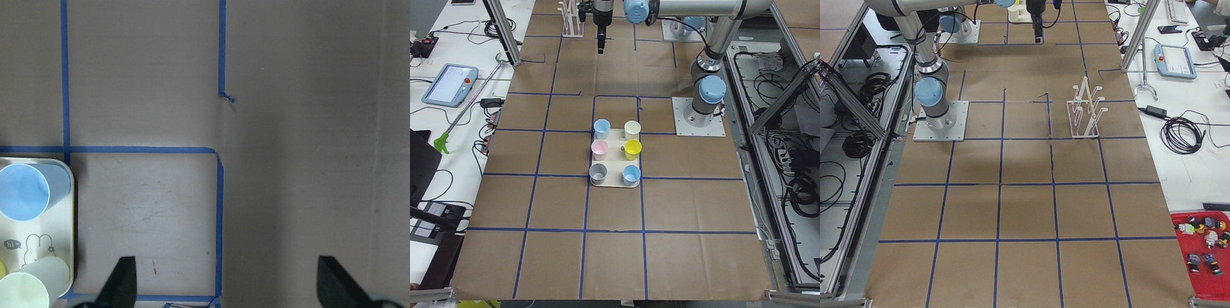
Is the blue cup at pixel (x=22, y=192) right of the gripper or left of it? Use a full sentence.
The lateral correction needed for the blue cup at pixel (x=22, y=192) is to the left.
Estimate the vertical offset, in the gripper frame, from the end-effector axis to the white cup at pixel (x=26, y=291). Use a full sentence.
The gripper's vertical error to the white cup at pixel (x=26, y=291), expressed in its own frame, is 17.8cm down.
How much further along its pointing direction must the tool tip go to reach the level of the blue cup at pixel (x=22, y=192)? Use a full sentence.
Depth-wise, along the approach, the blue cup at pixel (x=22, y=192) lies in front of the fingers by 26.9cm.
